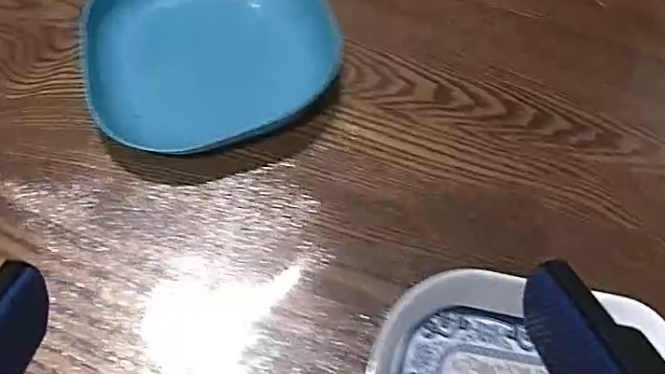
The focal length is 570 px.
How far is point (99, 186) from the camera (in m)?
0.26
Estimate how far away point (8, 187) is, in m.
0.26
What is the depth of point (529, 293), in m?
0.11
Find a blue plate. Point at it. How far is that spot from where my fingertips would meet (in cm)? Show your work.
Where the fingertips would meet: pixel (293, 253), depth: about 13.1 cm
Blue plate: pixel (212, 49), depth: about 31.2 cm
Forward = object depth - fingertip depth = 31.2 - 13.1 = 18.1 cm
Right of the fingertips: about -4.5 cm
Down from the fingertips: about -6.5 cm
Distance = sqrt(forward^2 + right^2 + down^2) = sqrt(18.1^2 + (-4.5)^2 + (-6.5)^2) = 19.8 cm
